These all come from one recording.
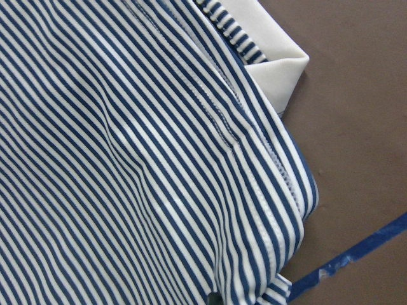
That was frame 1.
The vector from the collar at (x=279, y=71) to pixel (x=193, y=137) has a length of 6.8cm.
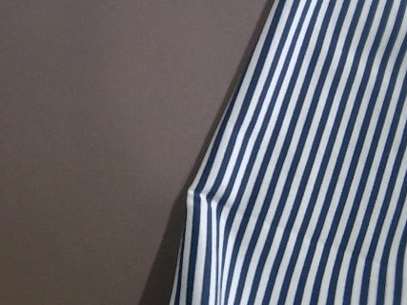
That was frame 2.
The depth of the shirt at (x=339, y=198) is 20.5cm.
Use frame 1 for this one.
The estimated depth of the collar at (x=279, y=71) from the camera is 18.4cm.
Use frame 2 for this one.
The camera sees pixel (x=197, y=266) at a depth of 18.8cm.
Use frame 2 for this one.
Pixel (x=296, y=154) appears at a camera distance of 20.5cm.
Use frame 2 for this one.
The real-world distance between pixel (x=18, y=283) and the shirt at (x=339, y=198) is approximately 14.6cm.
